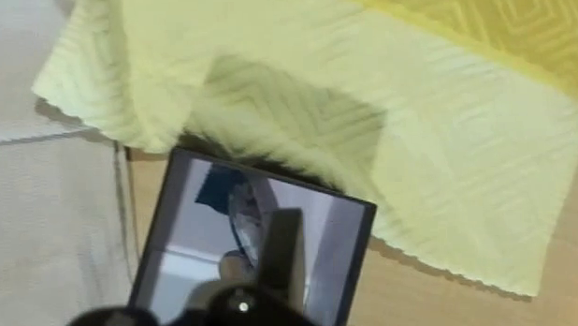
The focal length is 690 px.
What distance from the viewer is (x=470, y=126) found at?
50.7 cm

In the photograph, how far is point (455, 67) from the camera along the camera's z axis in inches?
19.82

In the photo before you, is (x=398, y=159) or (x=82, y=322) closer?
(x=82, y=322)

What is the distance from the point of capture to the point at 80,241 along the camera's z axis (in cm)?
47.8

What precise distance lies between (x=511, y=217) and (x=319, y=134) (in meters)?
0.162

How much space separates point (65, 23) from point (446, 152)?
10.92 inches

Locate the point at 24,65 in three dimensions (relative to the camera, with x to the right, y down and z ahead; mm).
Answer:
(-169, -63, 469)

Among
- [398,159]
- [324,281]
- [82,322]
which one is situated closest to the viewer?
[82,322]

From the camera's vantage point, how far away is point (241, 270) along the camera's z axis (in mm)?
487

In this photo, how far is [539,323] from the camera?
1.712ft

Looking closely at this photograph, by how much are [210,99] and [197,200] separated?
0.071m

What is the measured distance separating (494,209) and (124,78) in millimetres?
283

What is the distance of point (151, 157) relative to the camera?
1.602 feet

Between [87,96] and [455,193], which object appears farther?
[455,193]

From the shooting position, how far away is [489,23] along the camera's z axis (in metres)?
0.507

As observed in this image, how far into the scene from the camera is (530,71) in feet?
1.676

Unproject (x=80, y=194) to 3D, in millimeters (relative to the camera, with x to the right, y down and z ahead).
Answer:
(-137, 21, 477)

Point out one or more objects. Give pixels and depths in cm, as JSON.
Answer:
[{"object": "box", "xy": [339, 244], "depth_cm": 47.1}]
